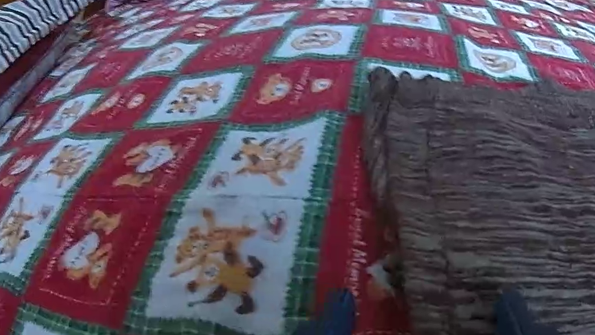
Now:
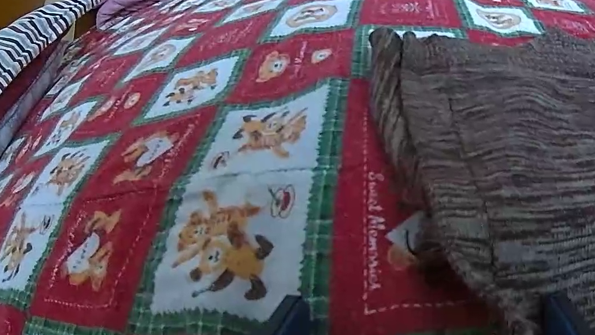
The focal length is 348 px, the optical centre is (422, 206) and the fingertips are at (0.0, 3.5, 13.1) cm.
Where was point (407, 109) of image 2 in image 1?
[389, 142]
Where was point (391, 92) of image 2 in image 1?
[381, 131]
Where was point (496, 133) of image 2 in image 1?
[461, 177]
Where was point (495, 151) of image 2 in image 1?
[457, 194]
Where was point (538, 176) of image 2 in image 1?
[494, 214]
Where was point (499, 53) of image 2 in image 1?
[485, 93]
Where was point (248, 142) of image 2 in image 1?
[247, 165]
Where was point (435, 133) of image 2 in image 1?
[409, 170]
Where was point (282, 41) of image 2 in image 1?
[286, 63]
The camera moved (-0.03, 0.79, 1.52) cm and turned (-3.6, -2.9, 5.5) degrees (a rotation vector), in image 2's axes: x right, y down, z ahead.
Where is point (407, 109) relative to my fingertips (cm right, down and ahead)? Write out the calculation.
Same point in image 1: (389, 142)
Lens distortion: too large to triangulate
Depth ≈ 15.9 cm
Right of the camera ≈ -0.7 cm
Down from the camera ≈ -4.6 cm
Offset = (right, down, depth) − fingertips = (-0.7, -4.6, 15.9) − (0.0, 3.5, 13.1) = (-0.7, -8.1, 2.8) cm
Would the fingertips close on that exact spot? no
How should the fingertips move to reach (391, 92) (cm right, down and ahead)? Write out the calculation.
Same point in image 1: (381, 131)
Lens distortion: too large to triangulate
Depth ≈ 17.3 cm
Right of the camera ≈ -1.6 cm
Down from the camera ≈ -5.9 cm
Offset = (right, down, depth) − fingertips = (-1.6, -5.9, 17.3) − (0.0, 3.5, 13.1) = (-1.6, -9.4, 4.2) cm
Would the fingertips close on that exact spot? no
